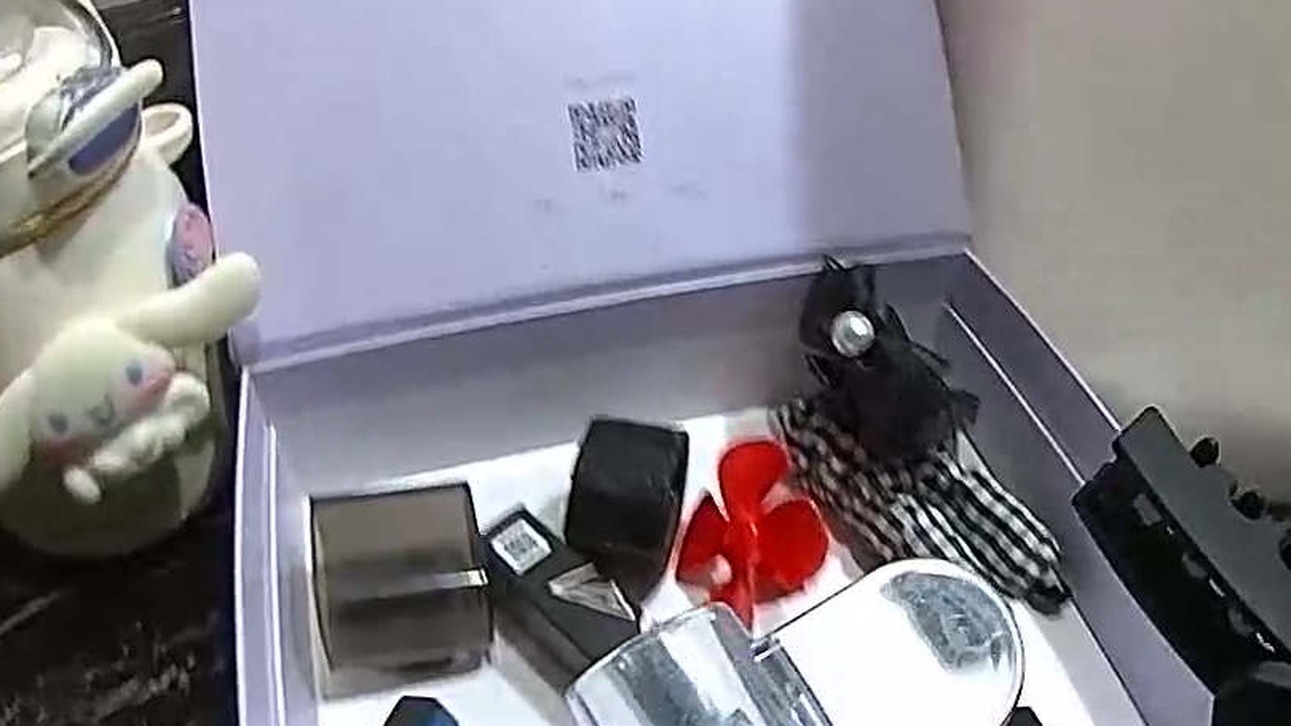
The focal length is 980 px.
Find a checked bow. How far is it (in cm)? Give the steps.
Location: (910, 436)
Endpoints: (799, 329), (1002, 594)
Span in pixels = √((1002 − 799)² + (594 − 329)²) = 334 px
True span ≈ 9.7 cm
Distance from the camera = focal length × true span ÷ span in pixels = 980 × 9.7 ÷ 334 = 28.5 cm
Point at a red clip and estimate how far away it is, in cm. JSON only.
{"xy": [754, 538], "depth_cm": 25.4}
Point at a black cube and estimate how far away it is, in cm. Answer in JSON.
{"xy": [629, 492], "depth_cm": 24.5}
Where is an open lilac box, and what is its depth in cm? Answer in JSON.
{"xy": [268, 592], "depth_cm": 21.7}
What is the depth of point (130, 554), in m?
0.270
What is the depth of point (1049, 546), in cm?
26.6
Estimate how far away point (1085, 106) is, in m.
0.260
